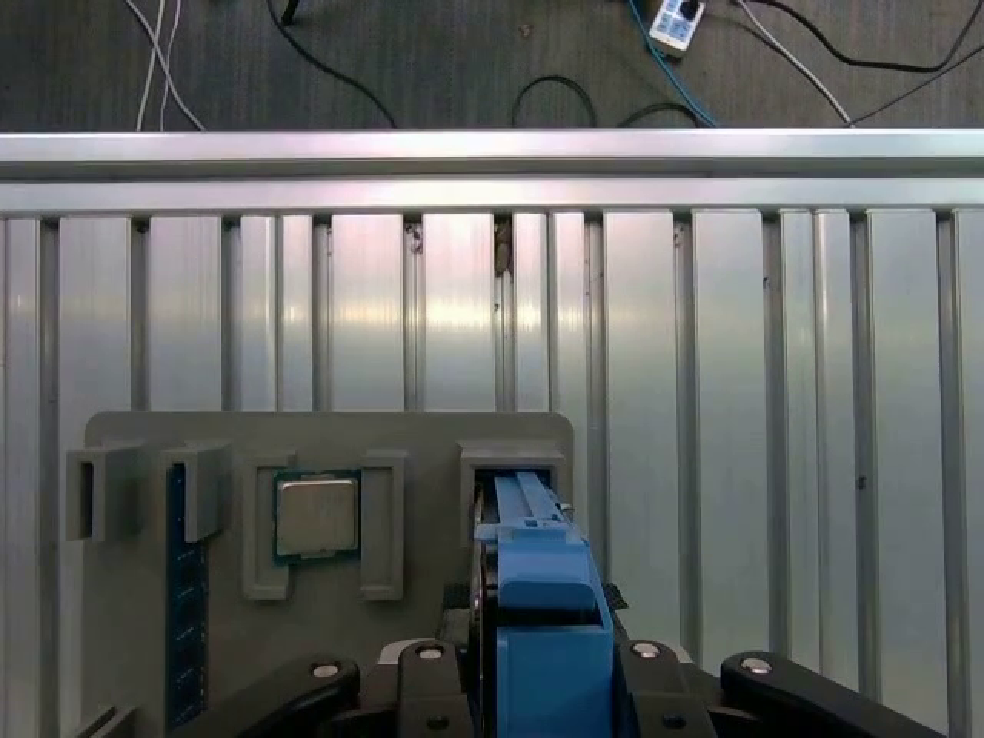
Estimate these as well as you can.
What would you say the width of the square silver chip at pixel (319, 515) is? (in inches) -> 1.3 inches.
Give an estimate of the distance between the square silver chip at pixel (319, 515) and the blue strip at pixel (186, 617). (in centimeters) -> 6.5 centimeters.
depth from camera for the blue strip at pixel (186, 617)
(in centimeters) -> 24.0 centimeters.
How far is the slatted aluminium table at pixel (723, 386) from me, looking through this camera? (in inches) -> 10.6 inches.
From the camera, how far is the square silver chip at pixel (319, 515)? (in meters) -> 0.248 meters.
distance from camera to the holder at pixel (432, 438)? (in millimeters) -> 257 millimeters.
